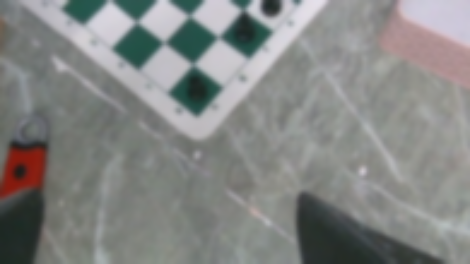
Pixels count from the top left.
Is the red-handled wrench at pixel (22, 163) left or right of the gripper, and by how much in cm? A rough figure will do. 14 cm to the left
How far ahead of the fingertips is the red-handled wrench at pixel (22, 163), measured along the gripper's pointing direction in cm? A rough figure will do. 16 cm
